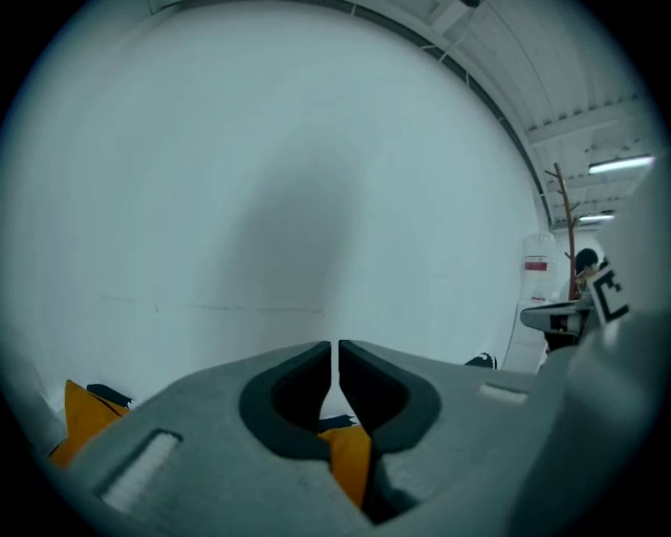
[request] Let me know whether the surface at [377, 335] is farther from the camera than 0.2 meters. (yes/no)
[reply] Yes.
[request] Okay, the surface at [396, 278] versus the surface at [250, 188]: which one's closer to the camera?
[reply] That would be the surface at [250, 188].
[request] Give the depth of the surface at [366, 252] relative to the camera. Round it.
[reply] The camera is 0.33 meters from the surface at [366, 252].
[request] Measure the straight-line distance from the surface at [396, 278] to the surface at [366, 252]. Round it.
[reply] Close to 0.10 meters.
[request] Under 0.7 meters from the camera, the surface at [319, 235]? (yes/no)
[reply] Yes.
